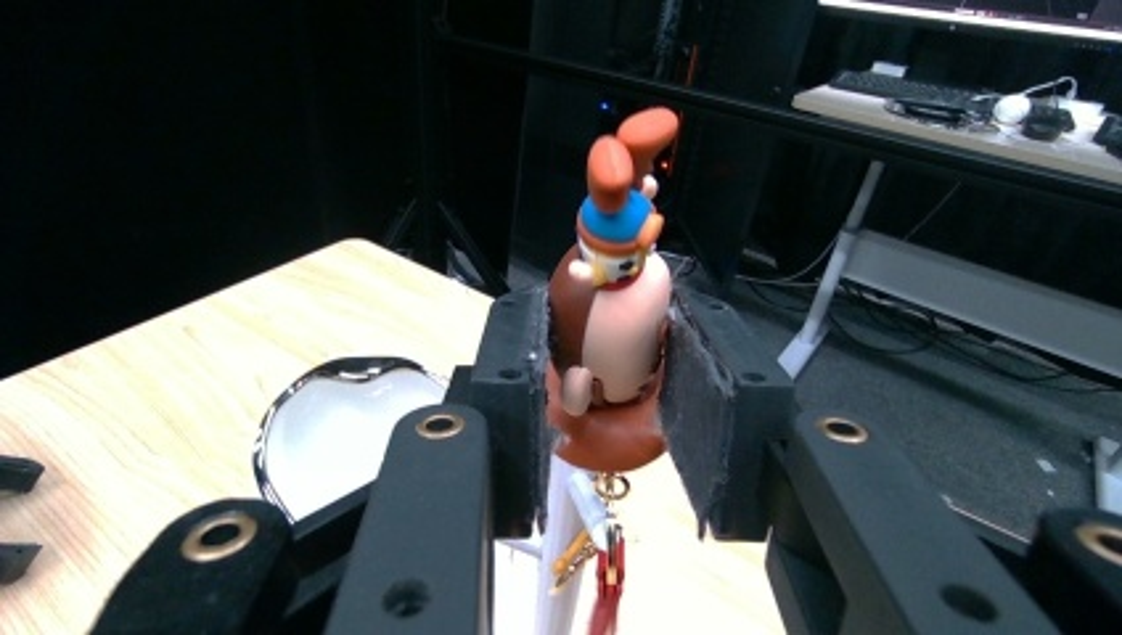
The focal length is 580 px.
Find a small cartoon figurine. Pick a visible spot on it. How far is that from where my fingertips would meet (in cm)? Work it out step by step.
Where the fingertips would meet: at (605, 350), depth ≈ 11.2 cm
Small cartoon figurine: at (609, 284), depth ≈ 9.2 cm
Forward = object depth - fingertip depth = 9.2 - 11.2 = -2.0 cm
Right of the fingertips ≈ -0.1 cm
Down from the fingertips ≈ -1.2 cm
Straight-line distance = √(forward² + right² + down²) = √((-2.0)² + (-0.1)² + (-1.2)²) = 2.3 cm
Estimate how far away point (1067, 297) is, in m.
1.304
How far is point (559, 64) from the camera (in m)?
1.168
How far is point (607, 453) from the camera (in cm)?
11.1
